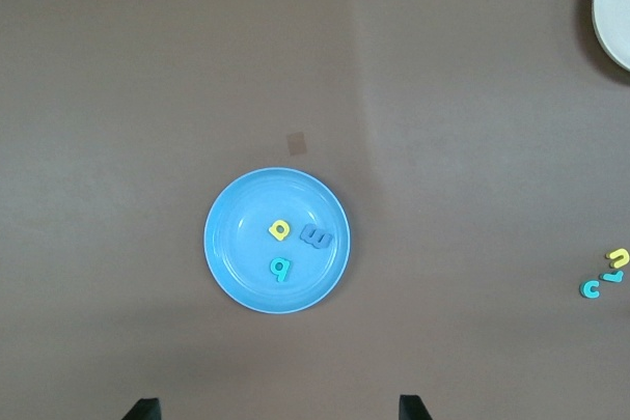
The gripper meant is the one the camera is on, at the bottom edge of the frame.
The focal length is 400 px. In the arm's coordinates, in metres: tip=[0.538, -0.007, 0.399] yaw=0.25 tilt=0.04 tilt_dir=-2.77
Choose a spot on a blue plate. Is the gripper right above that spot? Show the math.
Blue plate: at (273, 276)
Going straight down, the gripper lands at: (310, 270)
Gap right in the image: about -0.052 m
Gap up in the image: about -0.007 m
Image right, in the arm's axes = (cos(yaw), sin(yaw)) = (cos(0.25), sin(0.25)) = (0.969, 0.247)
Image up, in the arm's axes = (-sin(yaw), cos(yaw)) = (-0.247, 0.969)
Move = gap right * image right + gap up * image up = -0.052 * (0.969, 0.247) + (-0.007) * (-0.247, 0.969) = (-0.049, -0.020) m
Goal = tip + move = (0.538, -0.007) + (-0.049, -0.020) = (0.489, -0.027) m
Length of the move = sqrt((-0.049)^2 + (-0.020)^2) = 0.053 m
Lined up (within 0.02 m)? 0.053 >= 0.02, so no
